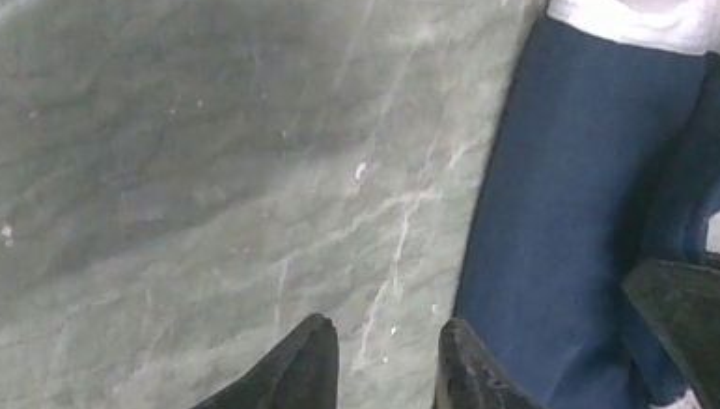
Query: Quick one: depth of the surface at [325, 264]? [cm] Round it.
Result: The surface at [325, 264] sits about 20 centimeters away.
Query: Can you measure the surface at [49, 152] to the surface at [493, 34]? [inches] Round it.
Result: About 4 inches, straight-line.
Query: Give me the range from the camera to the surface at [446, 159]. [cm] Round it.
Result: Somewhere near 20 centimeters.
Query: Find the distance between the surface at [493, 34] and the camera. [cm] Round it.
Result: Looks like 20 centimeters.
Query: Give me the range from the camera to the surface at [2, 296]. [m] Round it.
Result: Roughly 0.16 meters from the viewpoint.
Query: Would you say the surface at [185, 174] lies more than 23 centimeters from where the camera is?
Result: nope
